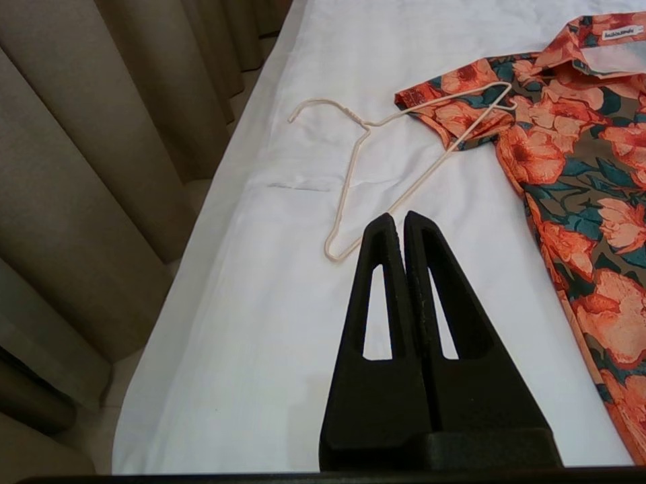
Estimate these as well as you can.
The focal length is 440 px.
Query: The surface at (605, 132): less than 81 centimeters from camera?
Result: yes
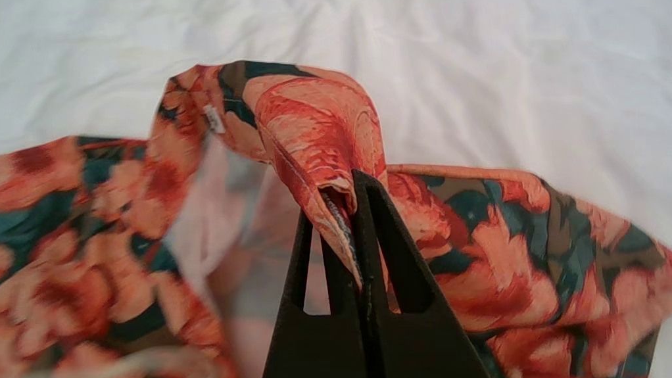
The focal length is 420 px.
Query: The surface at (287, 137): less than 8.9 centimeters from camera?
Result: no
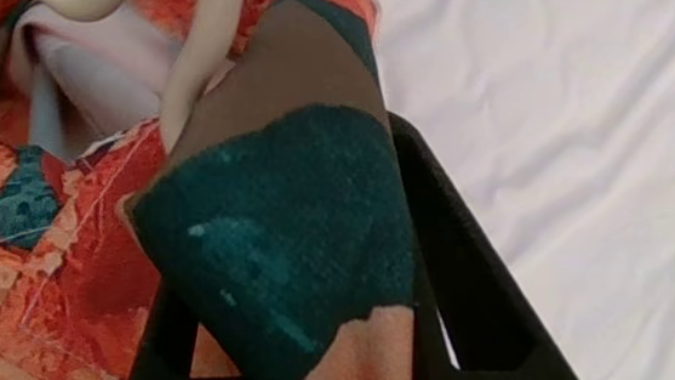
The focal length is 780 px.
Query: The surface at (591, 71): less than 40 centimeters from camera?
Result: no
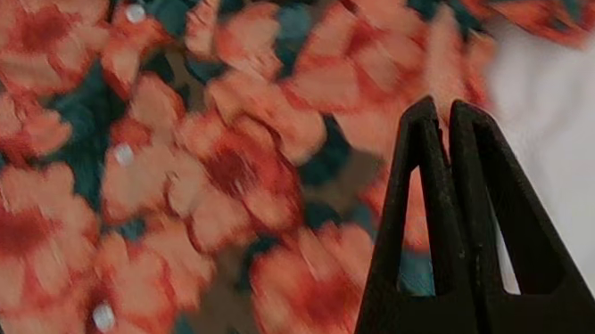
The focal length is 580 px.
Query: The surface at (524, 11): less than 59 centimeters from camera?
Result: yes
